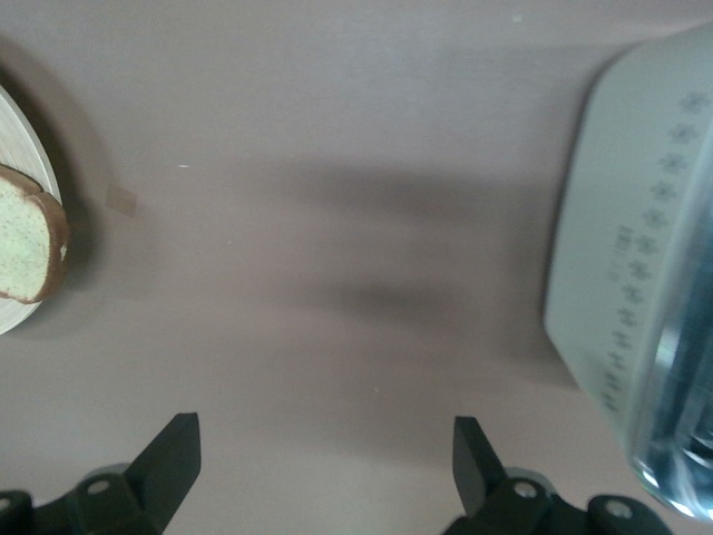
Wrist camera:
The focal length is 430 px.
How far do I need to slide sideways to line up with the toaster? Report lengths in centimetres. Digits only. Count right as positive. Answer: +15.6
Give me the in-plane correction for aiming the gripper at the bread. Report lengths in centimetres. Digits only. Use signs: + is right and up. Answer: -27.5, +5.1
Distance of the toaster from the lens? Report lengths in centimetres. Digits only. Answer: 22.8
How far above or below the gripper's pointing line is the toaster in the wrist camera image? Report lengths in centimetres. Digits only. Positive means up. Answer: +4.6
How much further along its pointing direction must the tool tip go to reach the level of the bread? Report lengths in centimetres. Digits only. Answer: 21.7
